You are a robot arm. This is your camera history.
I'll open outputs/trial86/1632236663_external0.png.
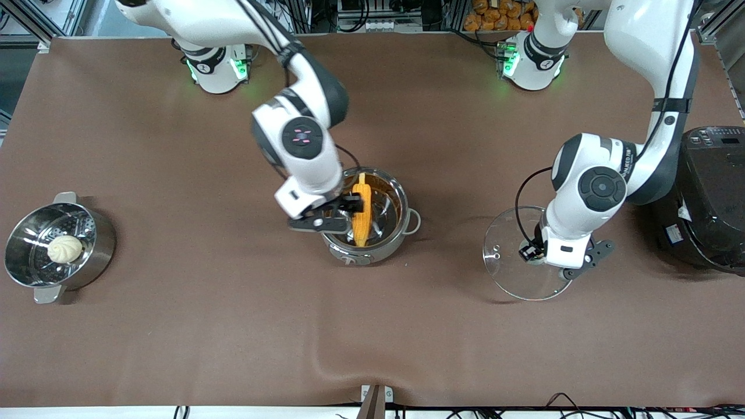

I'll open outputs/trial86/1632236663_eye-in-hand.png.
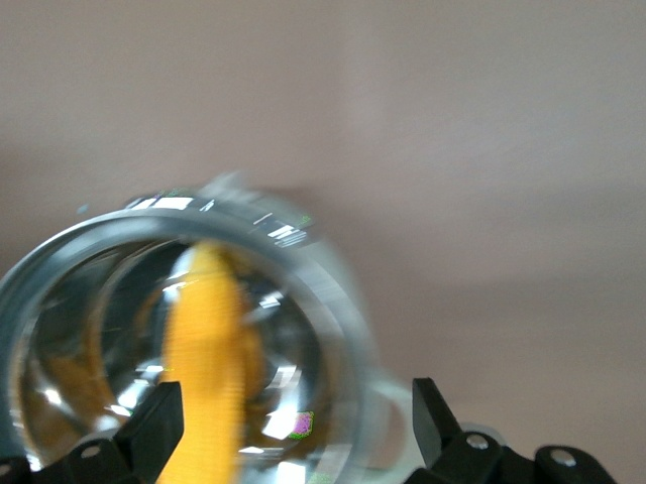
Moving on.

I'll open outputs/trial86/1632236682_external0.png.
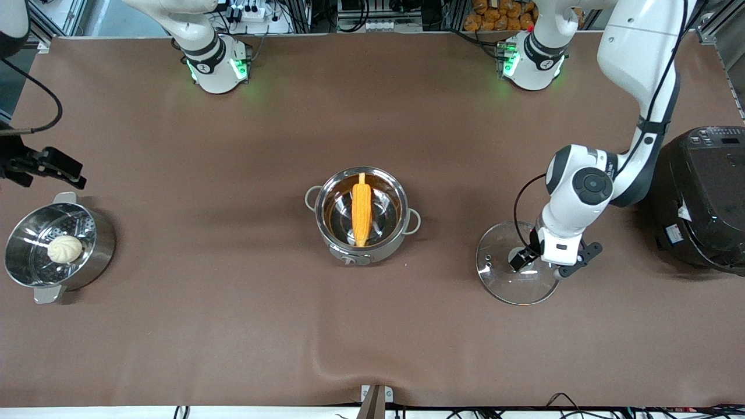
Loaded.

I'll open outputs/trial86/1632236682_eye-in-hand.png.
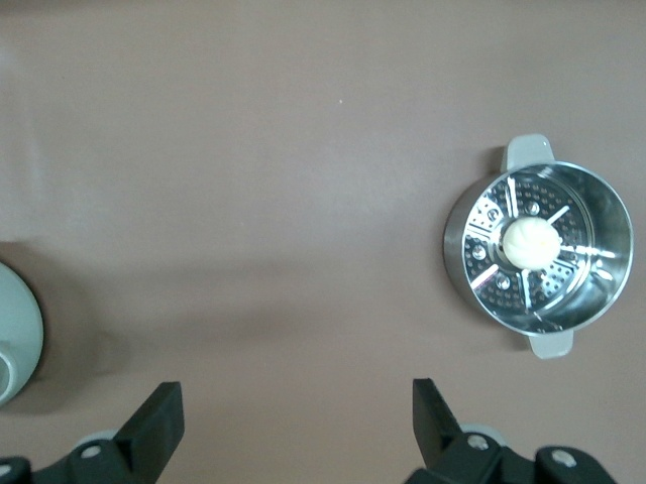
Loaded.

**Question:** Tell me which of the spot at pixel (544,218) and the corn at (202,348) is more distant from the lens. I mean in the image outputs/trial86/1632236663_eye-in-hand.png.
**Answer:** the spot at pixel (544,218)

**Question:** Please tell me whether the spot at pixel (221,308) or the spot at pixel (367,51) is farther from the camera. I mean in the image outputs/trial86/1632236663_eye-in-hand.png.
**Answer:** the spot at pixel (367,51)

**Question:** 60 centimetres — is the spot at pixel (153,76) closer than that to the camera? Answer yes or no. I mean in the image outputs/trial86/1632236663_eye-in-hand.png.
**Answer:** yes

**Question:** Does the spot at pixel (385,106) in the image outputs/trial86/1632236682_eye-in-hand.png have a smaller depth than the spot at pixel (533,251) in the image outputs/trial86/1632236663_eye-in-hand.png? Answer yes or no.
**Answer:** no

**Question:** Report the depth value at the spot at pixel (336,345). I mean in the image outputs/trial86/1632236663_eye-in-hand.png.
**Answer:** 27.7 centimetres

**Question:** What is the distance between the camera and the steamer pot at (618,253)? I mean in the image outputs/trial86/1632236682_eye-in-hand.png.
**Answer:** 55.0 centimetres

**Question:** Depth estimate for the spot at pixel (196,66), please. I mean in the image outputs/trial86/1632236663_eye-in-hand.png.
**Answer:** 32.7 centimetres

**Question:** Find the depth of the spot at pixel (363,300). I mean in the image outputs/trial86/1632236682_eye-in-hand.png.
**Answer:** 59.9 centimetres

